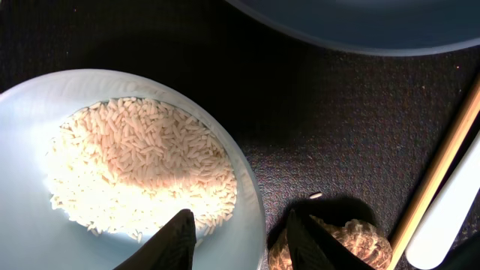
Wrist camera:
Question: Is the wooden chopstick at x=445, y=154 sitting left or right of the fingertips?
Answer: Right, no doubt.

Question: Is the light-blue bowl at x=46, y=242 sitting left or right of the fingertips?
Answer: Left, no doubt.

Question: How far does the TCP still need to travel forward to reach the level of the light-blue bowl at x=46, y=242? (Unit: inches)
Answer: That'd be 0.5 in.

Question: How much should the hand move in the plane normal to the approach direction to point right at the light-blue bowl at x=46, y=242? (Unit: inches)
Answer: It's 3.7 in to the left and 1.0 in down.

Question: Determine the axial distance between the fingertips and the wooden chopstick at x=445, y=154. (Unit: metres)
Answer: Looks like 0.041 m.

